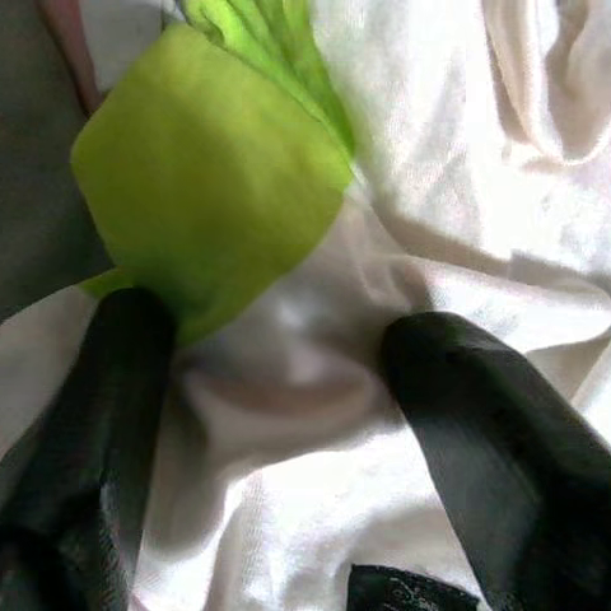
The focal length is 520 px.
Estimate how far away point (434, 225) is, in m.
0.101
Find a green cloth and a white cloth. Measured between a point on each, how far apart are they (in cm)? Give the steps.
Green cloth: at (204, 178), depth ≈ 9.2 cm
White cloth: at (344, 434), depth ≈ 9.2 cm
Difference in the image plane ≈ 5.2 cm
Depth difference = 9.2 - 9.2 = 0.0 cm
Straight-line distance = √(difference in the image plane² + depth difference²) = √(5.2² + 0.0²) = 5.2 cm
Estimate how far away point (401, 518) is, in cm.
10.3
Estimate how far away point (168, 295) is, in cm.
9.9
